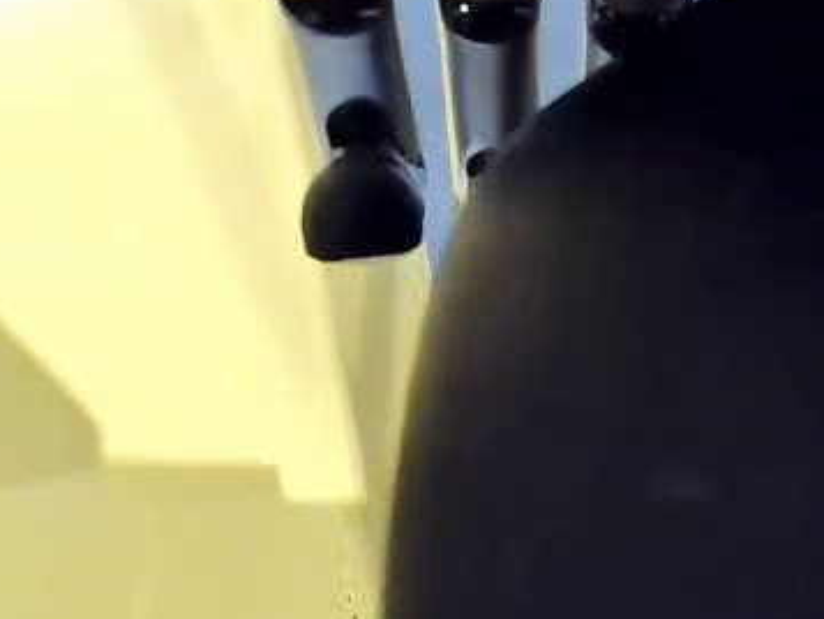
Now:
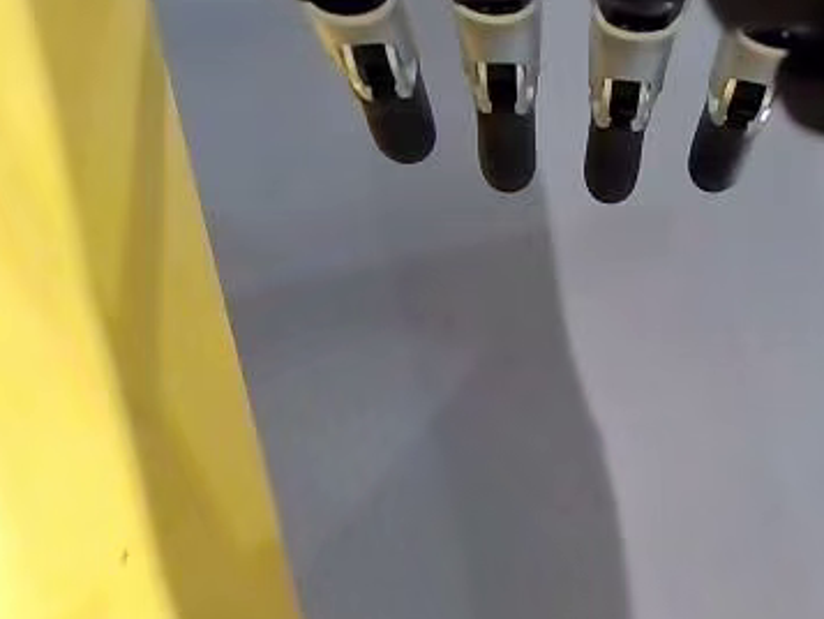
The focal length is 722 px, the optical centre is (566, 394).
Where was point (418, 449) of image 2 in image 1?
hidden
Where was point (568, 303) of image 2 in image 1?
hidden
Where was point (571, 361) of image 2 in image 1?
hidden
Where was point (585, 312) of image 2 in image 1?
hidden
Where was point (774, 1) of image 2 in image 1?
on the gripper
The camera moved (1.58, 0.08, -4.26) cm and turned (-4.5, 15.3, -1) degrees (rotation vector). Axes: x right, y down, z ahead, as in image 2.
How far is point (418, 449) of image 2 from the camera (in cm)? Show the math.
Same point in image 1: hidden, so can't triangulate
Depth by eye ~ 79.6 cm
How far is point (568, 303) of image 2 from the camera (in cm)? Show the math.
Same point in image 1: hidden, so can't triangulate
Depth by eye ~ 82.0 cm
